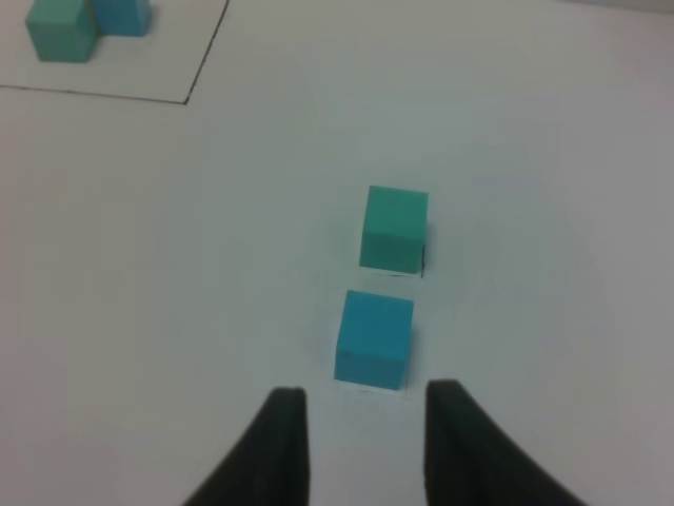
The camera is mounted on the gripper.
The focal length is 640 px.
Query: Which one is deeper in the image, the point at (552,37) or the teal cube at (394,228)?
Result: The point at (552,37).
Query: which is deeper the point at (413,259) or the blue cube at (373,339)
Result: The point at (413,259).
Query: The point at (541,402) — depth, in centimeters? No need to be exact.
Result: Around 39 cm.
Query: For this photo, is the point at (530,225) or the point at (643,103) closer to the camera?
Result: The point at (530,225).
